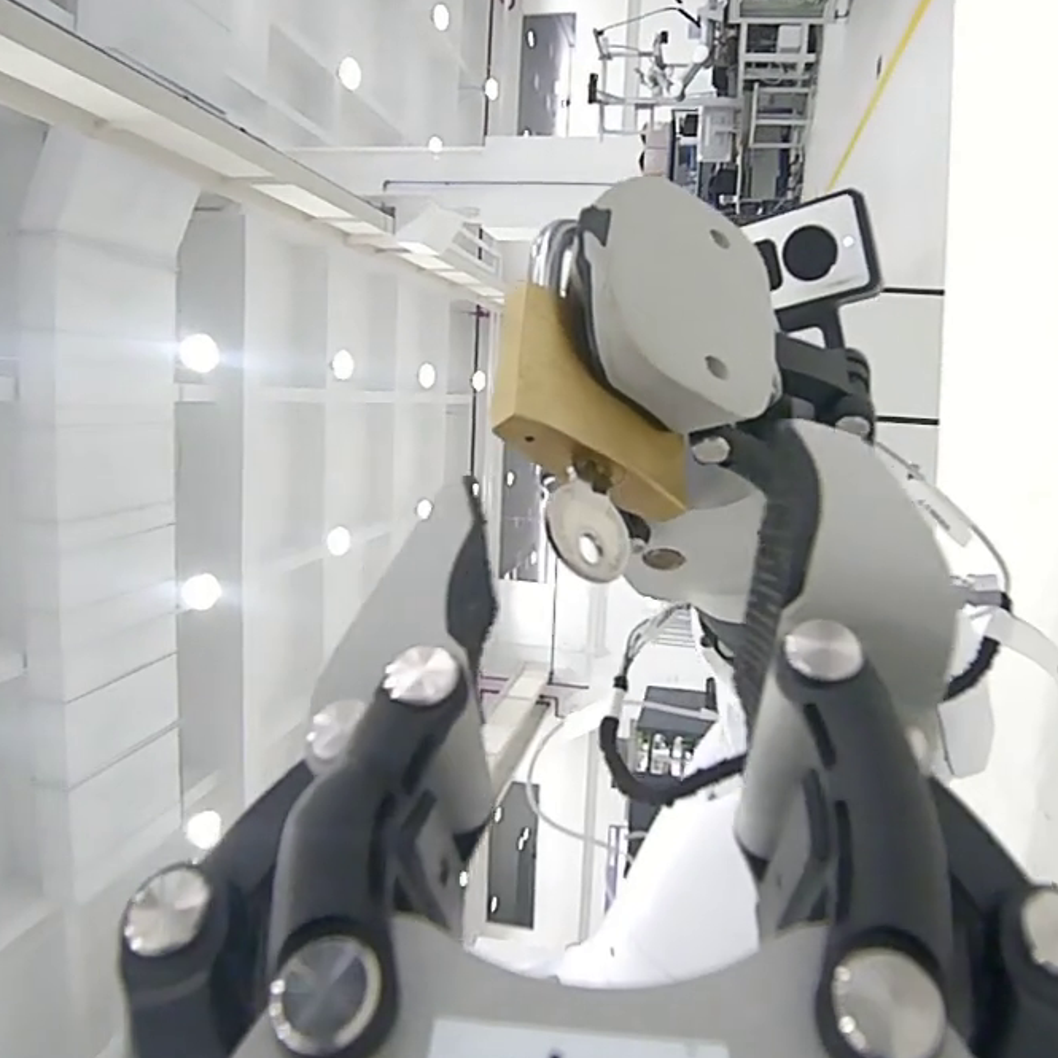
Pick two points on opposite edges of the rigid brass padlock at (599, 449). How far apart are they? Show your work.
Physical size ≈ 5.5 cm
Edges: (500, 333), (659, 519)
Size in pixels = √((659 − 500)² + (519 − 333)²) = 245 px
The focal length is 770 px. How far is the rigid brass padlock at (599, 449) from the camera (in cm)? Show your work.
Depth = focal length × physical size ÷ size in pixels = 770 × 5.5 ÷ 245 = 17.3 cm
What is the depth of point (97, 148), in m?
3.494
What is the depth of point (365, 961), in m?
0.066
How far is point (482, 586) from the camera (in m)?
0.120
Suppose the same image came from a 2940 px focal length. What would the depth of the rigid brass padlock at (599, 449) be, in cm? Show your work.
Depth = focal length × physical size ÷ size in pixels = 2940 × 5.5 ÷ 245 = 66.0 cm
